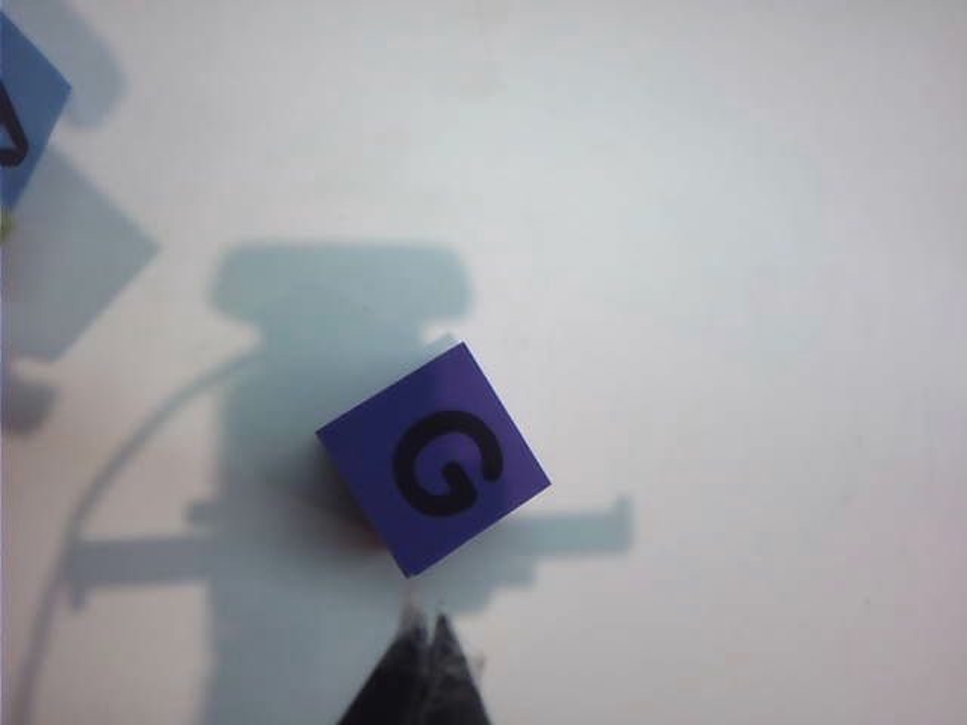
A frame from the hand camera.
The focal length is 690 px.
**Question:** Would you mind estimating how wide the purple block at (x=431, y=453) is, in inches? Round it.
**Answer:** 2 inches or so.

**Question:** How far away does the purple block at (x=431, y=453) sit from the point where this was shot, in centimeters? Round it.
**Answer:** 20 centimeters.

